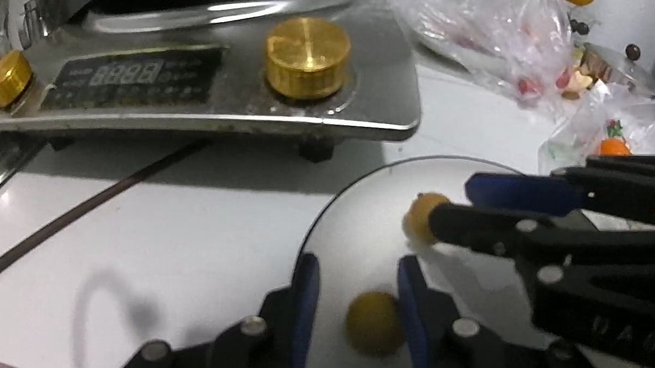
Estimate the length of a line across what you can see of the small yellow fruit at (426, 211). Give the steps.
True size: about 2.5 cm
Opposite edges: (416, 239), (433, 192)
Size in pixels = sqrt((433 - 416)^2 + (239 - 192)^2) = 50 px
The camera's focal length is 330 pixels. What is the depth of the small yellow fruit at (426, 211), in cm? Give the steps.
Depth = focal length * true size / size in pixels = 330 * 2.5 / 50 = 16.5 cm
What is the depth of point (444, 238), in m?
0.138
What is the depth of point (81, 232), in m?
0.149
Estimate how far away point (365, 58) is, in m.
0.170
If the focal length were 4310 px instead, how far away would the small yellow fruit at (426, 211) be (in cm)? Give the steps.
Depth = focal length * true size / size in pixels = 4310 * 2.5 / 50 = 215.5 cm
